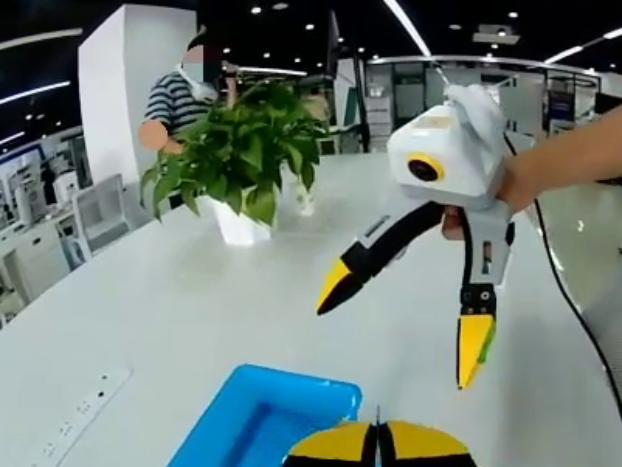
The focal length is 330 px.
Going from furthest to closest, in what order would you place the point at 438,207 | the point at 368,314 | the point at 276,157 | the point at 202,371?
the point at 276,157, the point at 368,314, the point at 202,371, the point at 438,207

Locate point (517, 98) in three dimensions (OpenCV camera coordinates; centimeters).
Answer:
(357.5, -262.5, 475.7)

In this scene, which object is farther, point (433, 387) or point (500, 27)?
point (500, 27)

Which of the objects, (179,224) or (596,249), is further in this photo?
(596,249)

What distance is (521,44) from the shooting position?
14.087ft

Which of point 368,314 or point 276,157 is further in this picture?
point 276,157

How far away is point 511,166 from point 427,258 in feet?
1.085

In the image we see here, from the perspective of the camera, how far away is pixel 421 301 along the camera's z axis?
0.420 meters

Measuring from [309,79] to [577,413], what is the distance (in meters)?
6.083

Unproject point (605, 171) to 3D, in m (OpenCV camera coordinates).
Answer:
(0.246, -0.065, 0.193)

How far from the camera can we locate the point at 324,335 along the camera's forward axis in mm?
390

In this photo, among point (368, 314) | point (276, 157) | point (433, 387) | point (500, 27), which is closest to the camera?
point (433, 387)

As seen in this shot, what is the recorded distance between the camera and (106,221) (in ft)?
7.316

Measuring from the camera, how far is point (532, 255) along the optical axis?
484 mm

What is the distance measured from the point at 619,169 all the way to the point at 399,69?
6458mm

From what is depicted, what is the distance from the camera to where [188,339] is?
42.6cm

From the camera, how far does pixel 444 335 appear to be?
34.8cm

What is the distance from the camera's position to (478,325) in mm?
181

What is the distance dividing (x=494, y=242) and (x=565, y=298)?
11.17 inches

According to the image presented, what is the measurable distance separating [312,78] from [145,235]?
5316mm

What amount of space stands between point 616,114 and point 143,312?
27.43 inches

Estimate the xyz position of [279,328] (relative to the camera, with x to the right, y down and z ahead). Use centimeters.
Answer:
(-4.3, 12.3, 42.0)

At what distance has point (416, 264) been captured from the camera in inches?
20.48
